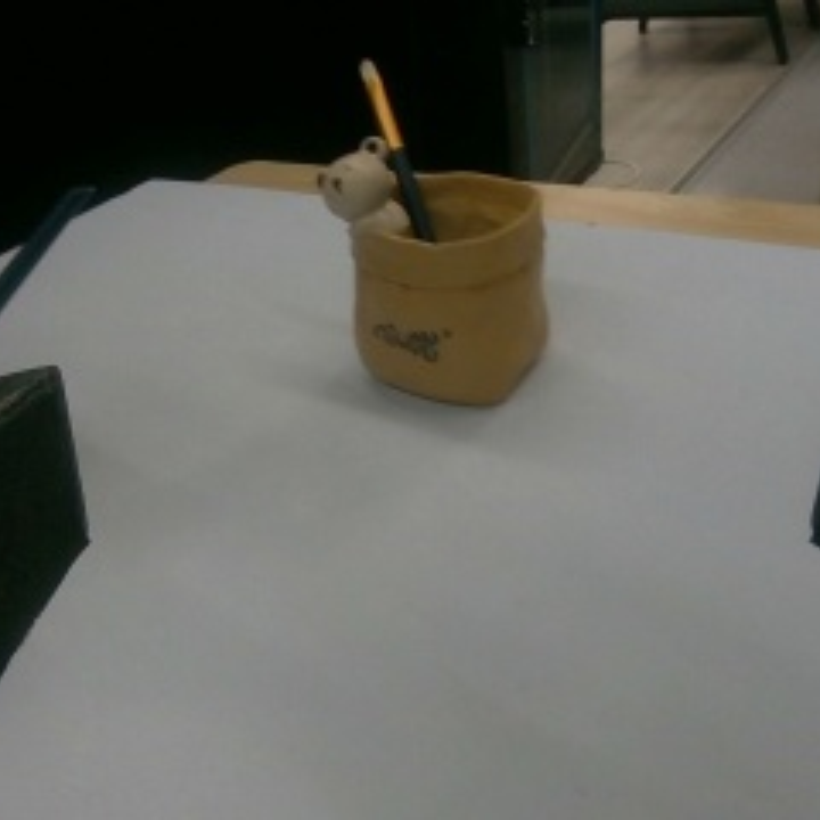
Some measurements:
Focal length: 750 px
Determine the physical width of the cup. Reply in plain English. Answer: Something like 7.5 centimeters.
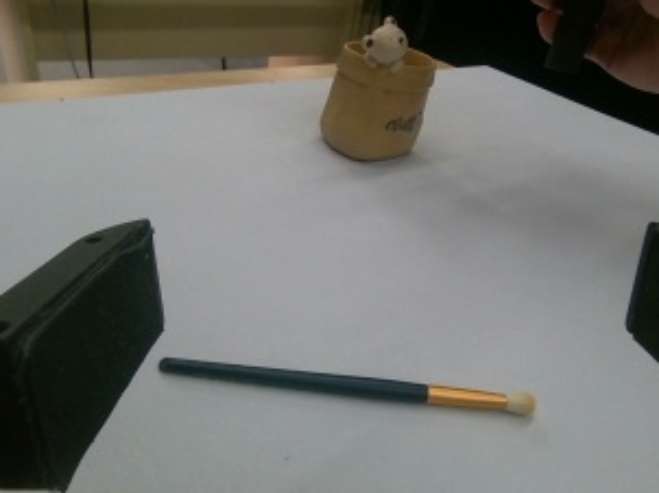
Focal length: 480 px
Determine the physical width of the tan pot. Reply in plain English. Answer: Something like 7.6 centimeters.
